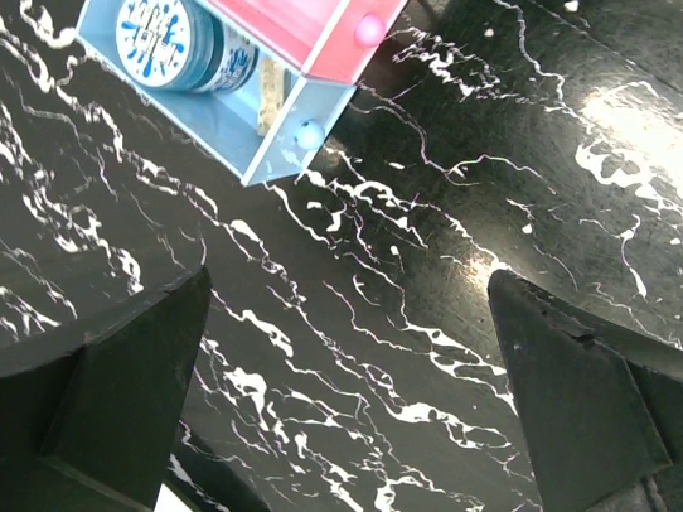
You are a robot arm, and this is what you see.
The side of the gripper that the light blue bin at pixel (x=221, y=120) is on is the left.
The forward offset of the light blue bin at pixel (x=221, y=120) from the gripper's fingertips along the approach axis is 192 millimetres.
